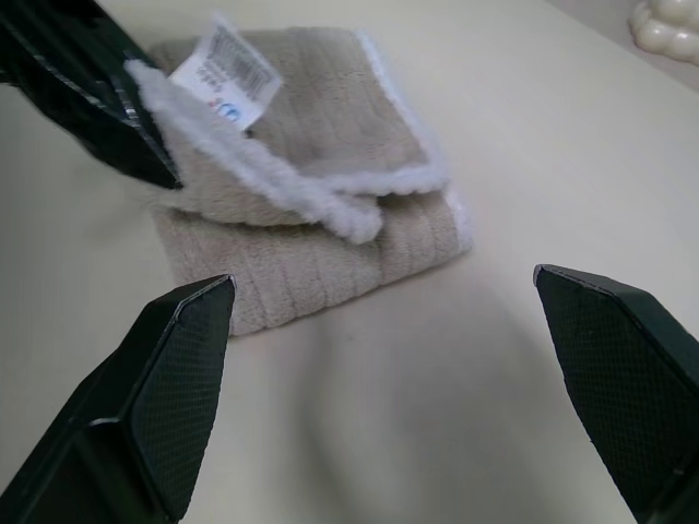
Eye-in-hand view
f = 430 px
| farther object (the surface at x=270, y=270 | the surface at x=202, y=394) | The surface at x=270, y=270. |
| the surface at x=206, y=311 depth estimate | 3.3 inches. |
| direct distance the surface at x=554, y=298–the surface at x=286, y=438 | 3.5 inches. |
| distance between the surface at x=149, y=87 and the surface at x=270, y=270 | 2.6 inches. |
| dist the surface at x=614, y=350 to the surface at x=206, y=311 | 2.9 inches. |
